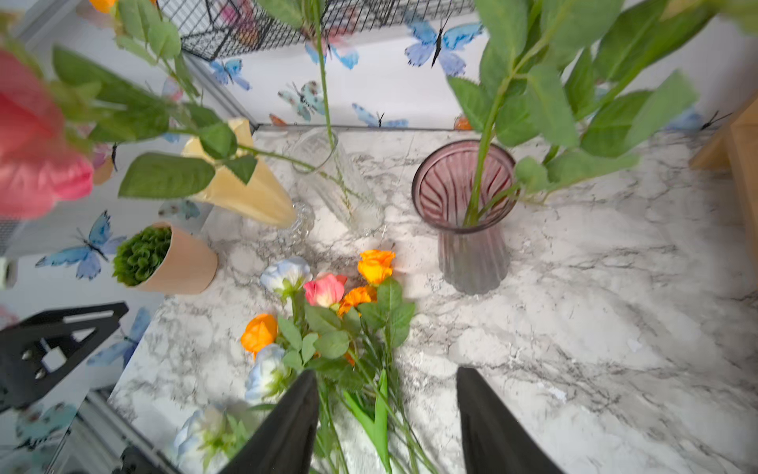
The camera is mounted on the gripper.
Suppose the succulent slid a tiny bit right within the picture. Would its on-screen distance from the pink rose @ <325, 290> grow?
No
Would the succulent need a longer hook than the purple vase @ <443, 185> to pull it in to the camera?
Yes
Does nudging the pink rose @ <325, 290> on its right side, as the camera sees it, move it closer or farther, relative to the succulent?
Closer
